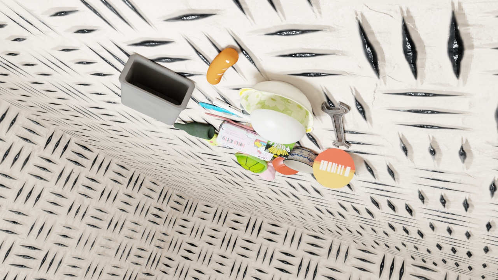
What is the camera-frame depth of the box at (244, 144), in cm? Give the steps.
Edge pixels: (217, 136), (273, 154)
Physical size across the line of sight ≈ 19.9 cm
Size in the image = √((273 − 217)² + (154 − 136)²) = 59 px
Focal length ≈ 360 px
Depth = focal length × physical size / size in the image = 360 × 19.9 / 59 = 121.4 cm
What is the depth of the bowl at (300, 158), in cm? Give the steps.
Edge pixels: (283, 162), (312, 168)
Physical size across the line of sight ≈ 10.2 cm
Size in the image = √((312 − 283)² + (168 − 162)²) = 30 px
Depth = focal length × physical size / size in the image = 360 × 10.2 / 30 = 122.4 cm
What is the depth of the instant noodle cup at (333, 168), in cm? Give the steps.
Edge pixels: (312, 167), (355, 167)
Physical size across the line of sight ≈ 13.6 cm
Size in the image = 355 − 312 = 43 px
Depth = focal length × physical size / size in the image = 360 × 13.6 / 43 = 113.9 cm
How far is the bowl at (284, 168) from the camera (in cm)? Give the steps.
Edge pixels: (276, 157), (294, 174)
Physical size across the line of sight ≈ 9.1 cm
Size in the image = √((294 − 276)² + (174 − 157)²) = 25 px
Depth = focal length × physical size / size in the image = 360 × 9.1 / 25 = 131.0 cm
